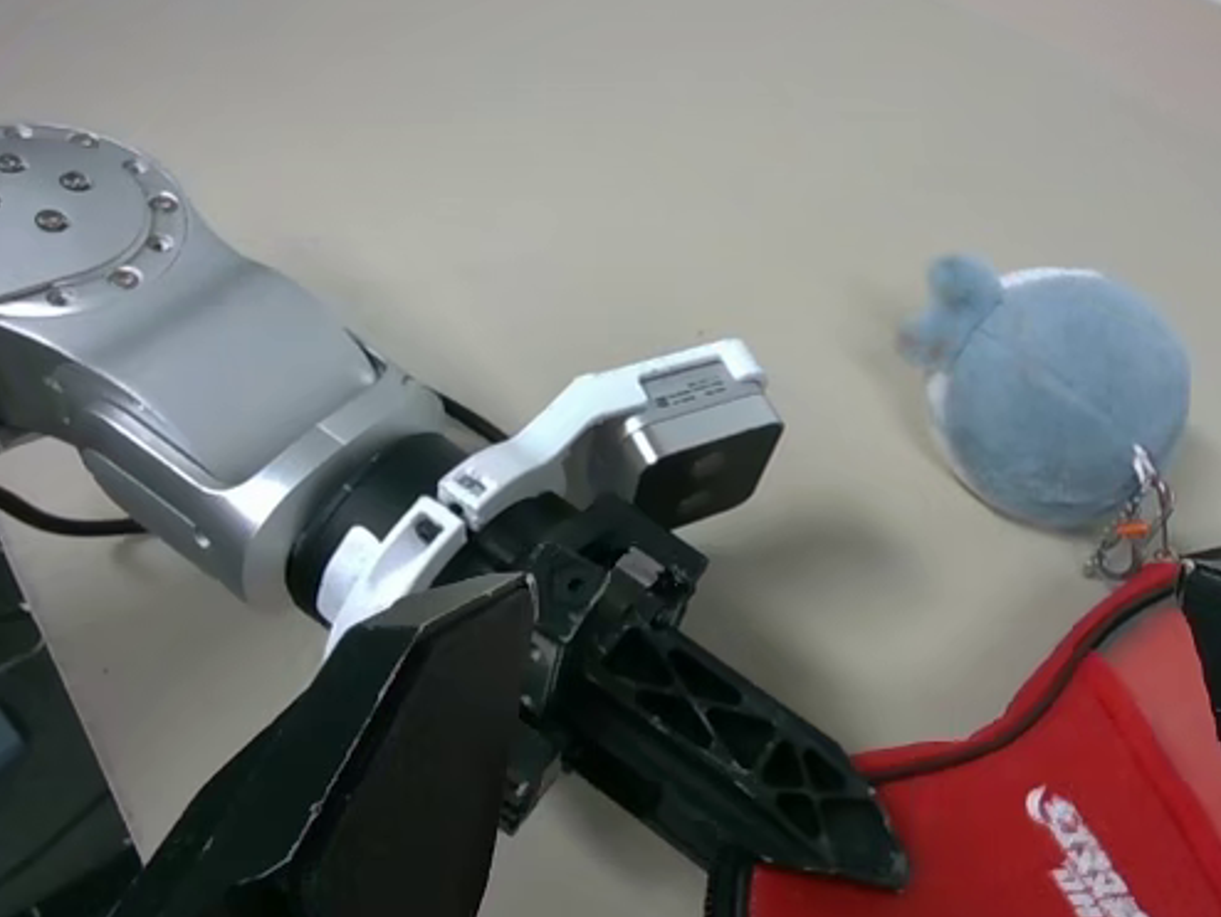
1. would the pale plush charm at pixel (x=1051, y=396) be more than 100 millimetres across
no
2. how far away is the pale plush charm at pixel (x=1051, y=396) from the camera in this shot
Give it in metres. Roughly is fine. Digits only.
0.28
